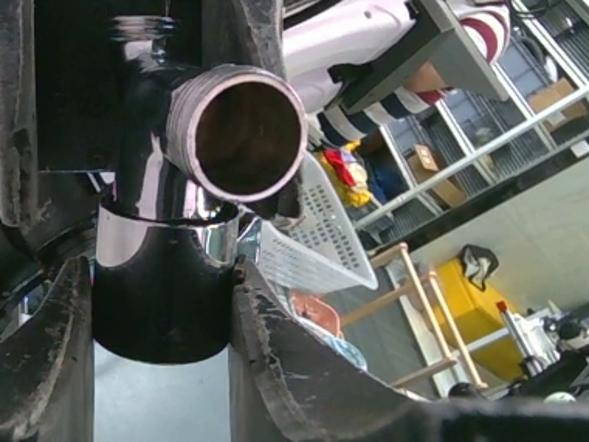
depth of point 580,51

Around 404.5 cm.

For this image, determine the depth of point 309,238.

Around 111.0 cm.

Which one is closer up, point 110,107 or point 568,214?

Point 110,107.

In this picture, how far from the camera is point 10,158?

Around 10.7 cm.

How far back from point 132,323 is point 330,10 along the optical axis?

Around 29.2 cm.

